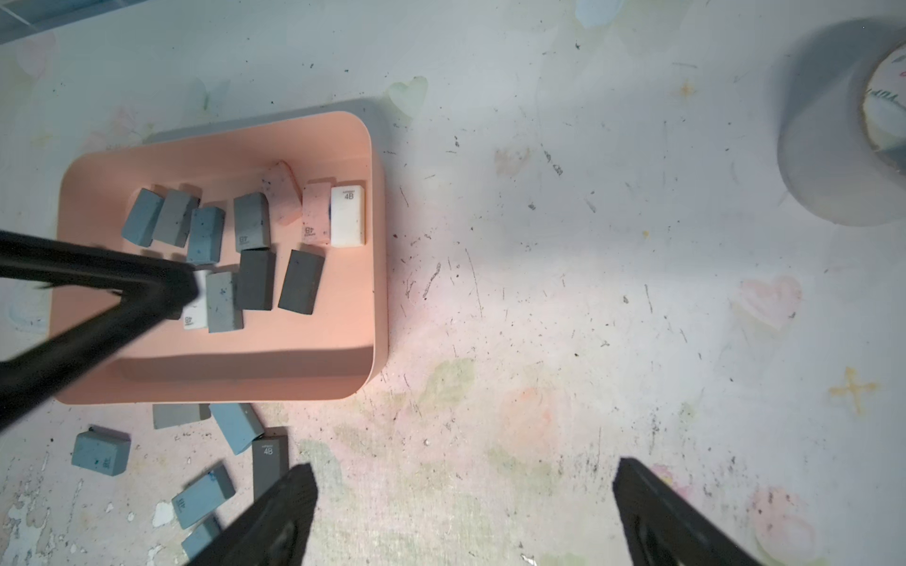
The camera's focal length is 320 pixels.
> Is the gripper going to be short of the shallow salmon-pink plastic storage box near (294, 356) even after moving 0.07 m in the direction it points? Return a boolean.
True
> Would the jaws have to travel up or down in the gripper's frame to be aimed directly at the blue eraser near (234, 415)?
Down.
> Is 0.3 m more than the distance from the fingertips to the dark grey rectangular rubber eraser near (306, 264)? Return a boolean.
True
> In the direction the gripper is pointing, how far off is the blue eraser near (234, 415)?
0.122 m.
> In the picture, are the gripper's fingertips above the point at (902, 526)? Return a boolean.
True.
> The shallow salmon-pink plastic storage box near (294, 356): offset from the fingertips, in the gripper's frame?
Left by 0.134 m, down by 0.073 m, forward by 0.147 m.
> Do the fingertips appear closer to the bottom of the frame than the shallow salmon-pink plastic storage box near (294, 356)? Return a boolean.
True.
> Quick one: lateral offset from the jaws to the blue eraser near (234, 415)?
Left by 0.179 m.
